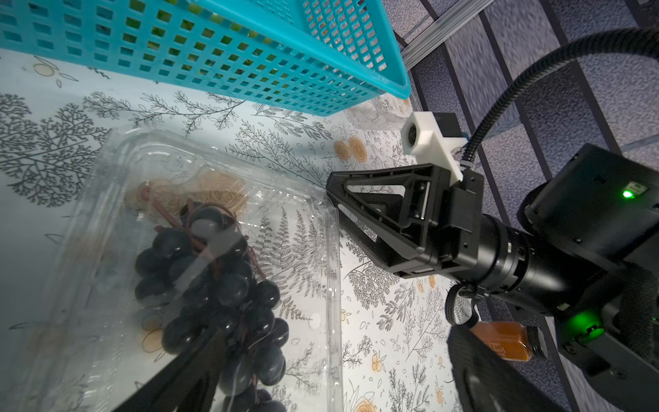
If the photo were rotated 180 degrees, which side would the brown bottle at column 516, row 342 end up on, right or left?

left

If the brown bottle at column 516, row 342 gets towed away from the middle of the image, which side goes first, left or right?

right

